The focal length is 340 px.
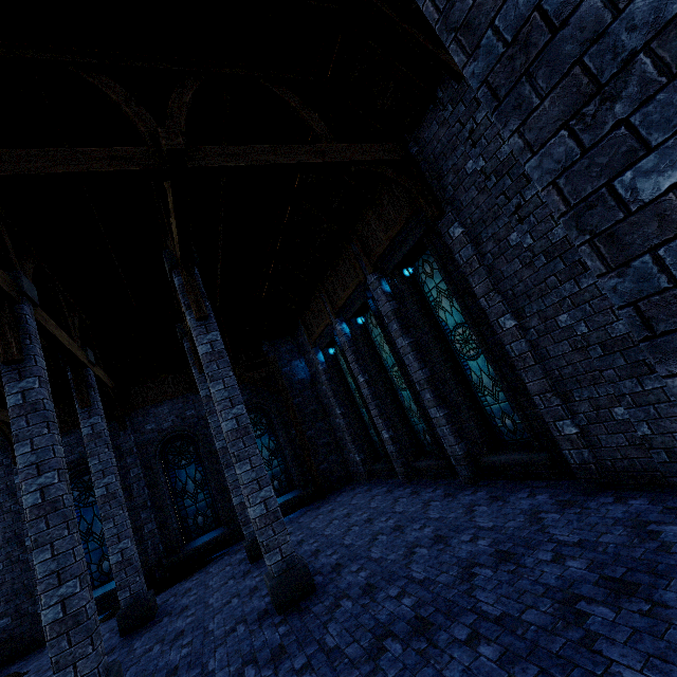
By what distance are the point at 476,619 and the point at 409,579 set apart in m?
1.52

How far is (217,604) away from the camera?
7.31 meters

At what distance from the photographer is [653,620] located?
2834 millimetres

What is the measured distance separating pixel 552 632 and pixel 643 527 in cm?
190

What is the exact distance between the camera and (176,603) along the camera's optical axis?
856 cm

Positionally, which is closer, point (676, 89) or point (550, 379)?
point (676, 89)

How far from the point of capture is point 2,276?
18.6 feet

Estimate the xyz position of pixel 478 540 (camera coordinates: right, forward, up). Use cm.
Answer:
(220, 532, -316)

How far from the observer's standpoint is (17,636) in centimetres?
977

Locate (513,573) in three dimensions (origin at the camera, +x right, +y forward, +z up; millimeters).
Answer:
(2156, 4168, -2898)

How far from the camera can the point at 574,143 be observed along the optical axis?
168cm

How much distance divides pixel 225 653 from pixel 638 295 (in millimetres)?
6955

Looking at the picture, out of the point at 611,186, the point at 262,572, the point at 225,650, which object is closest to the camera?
the point at 611,186

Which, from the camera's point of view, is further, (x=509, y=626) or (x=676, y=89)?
(x=509, y=626)

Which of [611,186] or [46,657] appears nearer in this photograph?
[611,186]

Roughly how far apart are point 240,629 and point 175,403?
9.29 metres

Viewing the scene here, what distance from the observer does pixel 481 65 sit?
6.46ft

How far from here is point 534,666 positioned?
288 centimetres

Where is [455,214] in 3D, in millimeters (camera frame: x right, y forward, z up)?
(2193, 6352, 2332)

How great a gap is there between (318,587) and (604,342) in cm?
615

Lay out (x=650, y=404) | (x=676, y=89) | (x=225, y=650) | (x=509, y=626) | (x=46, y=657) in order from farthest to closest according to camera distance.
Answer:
1. (x=46, y=657)
2. (x=225, y=650)
3. (x=650, y=404)
4. (x=509, y=626)
5. (x=676, y=89)

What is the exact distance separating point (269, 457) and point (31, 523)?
9.48 meters

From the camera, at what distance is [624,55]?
1.44 meters
